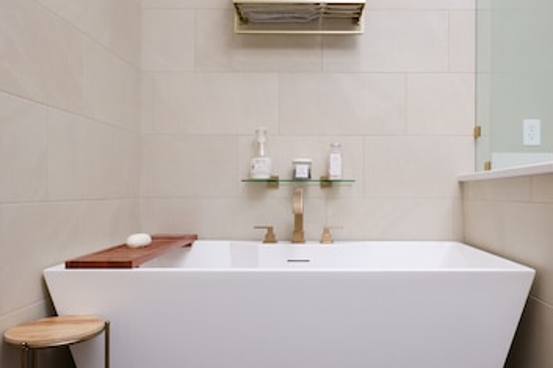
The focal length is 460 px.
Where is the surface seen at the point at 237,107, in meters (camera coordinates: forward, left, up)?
(2.38, 0.19, 0.40)

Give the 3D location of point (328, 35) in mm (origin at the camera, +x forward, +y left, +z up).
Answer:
(2342, -272, 764)

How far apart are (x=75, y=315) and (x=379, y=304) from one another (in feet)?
3.04

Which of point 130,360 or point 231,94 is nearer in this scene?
point 130,360

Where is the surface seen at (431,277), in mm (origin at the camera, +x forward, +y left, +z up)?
(1380, -475, -285)

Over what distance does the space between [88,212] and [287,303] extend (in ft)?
2.95

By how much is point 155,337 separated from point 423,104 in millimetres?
1674

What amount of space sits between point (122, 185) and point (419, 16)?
1.69 meters

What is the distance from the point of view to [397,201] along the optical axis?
7.67 ft

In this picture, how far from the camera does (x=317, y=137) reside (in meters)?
2.36

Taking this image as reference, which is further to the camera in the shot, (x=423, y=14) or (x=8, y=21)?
(x=423, y=14)

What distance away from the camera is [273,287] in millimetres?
1419

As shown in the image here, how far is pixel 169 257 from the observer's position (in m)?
2.17

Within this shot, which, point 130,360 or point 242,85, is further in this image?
point 242,85

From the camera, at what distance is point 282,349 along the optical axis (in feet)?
4.77

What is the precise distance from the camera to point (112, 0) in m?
2.05

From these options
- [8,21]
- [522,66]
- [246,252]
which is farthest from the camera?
[246,252]

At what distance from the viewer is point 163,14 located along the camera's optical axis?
7.86ft

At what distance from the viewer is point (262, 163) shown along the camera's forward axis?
229 centimetres

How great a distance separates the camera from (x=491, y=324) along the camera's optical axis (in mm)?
1390

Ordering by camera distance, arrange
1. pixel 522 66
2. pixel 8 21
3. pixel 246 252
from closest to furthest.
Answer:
pixel 8 21
pixel 522 66
pixel 246 252

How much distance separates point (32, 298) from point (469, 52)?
7.19 ft

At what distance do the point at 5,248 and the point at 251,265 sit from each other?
1.15 metres
